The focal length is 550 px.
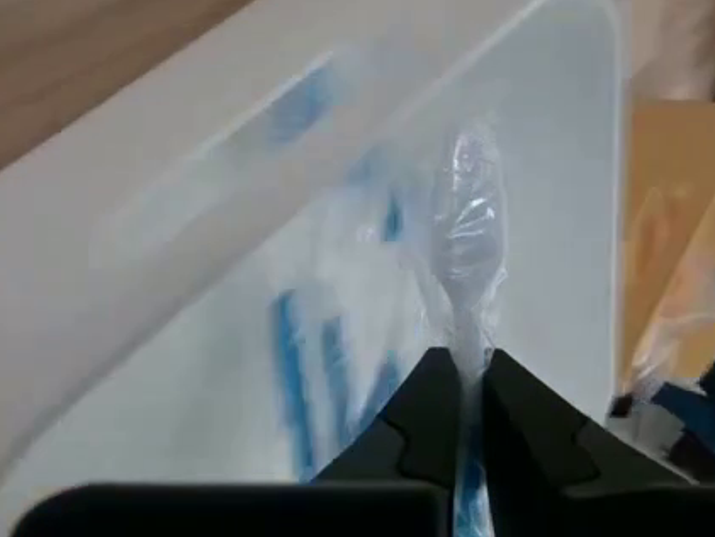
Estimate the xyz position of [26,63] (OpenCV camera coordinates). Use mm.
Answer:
(-65, -41, 117)

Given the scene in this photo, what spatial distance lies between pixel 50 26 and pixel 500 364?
110 millimetres

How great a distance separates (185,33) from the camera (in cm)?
13.3

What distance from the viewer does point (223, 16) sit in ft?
0.448

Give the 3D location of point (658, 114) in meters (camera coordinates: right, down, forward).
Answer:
(0.140, -0.072, 0.244)

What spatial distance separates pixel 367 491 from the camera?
0.115 ft

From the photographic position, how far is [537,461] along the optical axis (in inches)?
2.45

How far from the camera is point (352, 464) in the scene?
6.3 centimetres

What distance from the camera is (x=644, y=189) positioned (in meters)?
0.235

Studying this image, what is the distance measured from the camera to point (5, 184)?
12.2 cm

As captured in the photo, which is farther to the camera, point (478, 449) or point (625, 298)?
point (625, 298)

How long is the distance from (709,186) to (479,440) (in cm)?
19.0

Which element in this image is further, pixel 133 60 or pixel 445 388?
pixel 133 60

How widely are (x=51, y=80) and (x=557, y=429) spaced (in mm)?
118

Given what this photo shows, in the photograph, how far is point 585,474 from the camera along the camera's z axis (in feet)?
0.189

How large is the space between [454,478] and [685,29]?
341mm

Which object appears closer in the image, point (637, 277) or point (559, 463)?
point (559, 463)

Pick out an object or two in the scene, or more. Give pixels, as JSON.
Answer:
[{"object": "blue handle", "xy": [462, 522]}]
